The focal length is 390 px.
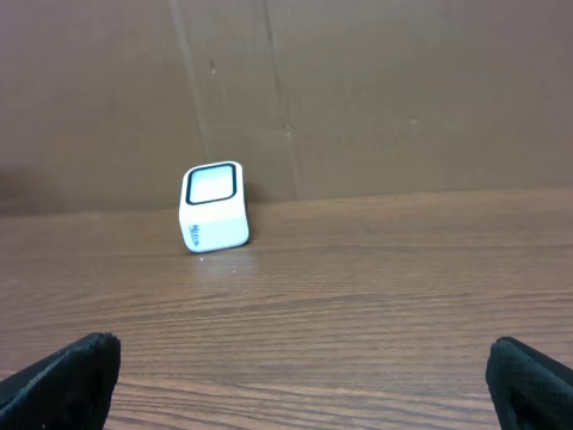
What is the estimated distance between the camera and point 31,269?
1.897 feet

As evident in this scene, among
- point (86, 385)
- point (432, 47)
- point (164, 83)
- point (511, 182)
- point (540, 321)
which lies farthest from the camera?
point (164, 83)

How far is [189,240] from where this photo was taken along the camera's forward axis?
523 millimetres

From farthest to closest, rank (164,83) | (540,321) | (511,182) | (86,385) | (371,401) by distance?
(164,83) > (511,182) > (540,321) > (371,401) > (86,385)

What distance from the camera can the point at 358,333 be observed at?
1.157ft

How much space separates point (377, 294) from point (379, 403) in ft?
0.42

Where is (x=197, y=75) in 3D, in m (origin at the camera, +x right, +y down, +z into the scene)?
(-0.136, -0.214, 0.599)

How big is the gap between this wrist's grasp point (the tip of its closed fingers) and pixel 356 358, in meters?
0.25

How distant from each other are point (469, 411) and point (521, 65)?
444mm

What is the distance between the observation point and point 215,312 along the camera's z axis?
416mm

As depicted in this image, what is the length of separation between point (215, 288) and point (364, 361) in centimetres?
20.2

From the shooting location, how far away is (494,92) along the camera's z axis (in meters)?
0.52

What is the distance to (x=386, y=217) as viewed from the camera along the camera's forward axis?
542 mm

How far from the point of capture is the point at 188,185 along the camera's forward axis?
21.87 inches

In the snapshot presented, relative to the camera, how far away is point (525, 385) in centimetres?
7.7

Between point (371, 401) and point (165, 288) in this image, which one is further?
point (165, 288)

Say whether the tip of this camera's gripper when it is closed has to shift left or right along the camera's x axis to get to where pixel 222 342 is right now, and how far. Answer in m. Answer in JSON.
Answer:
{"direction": "left", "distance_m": 0.065}

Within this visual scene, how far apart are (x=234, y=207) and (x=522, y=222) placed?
36.7 centimetres

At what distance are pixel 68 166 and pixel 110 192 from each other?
0.292ft

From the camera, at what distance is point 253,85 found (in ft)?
1.92

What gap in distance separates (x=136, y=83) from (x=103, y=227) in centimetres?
24.9

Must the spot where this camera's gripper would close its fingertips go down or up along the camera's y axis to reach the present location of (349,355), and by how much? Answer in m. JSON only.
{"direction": "down", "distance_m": 0.086}

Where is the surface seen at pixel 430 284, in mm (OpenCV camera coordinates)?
(150, 73, 396)

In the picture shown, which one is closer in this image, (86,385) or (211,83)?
(86,385)

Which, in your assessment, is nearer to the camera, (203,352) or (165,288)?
(203,352)

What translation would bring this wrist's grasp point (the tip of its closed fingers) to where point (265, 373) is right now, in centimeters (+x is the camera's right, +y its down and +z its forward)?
(-2.2, 10.0, 23.6)

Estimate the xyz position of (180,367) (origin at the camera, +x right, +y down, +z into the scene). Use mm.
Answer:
(-95, 137, 353)
